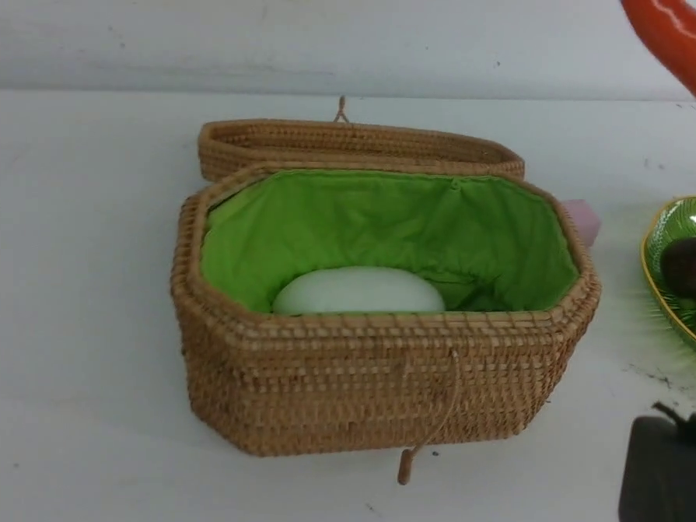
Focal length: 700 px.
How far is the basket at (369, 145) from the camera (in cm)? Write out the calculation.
True size ≈ 25.2 cm
Edge pixels: (198, 139), (476, 137)
Apparent size = √((476 − 198)² + (139 − 137)²) = 278 px
Distance = focal length × true size ÷ apparent size = 700 × 25.2 ÷ 278 = 63.5 cm
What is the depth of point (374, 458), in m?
0.486
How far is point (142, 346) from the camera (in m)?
0.516
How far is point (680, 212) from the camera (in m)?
0.684
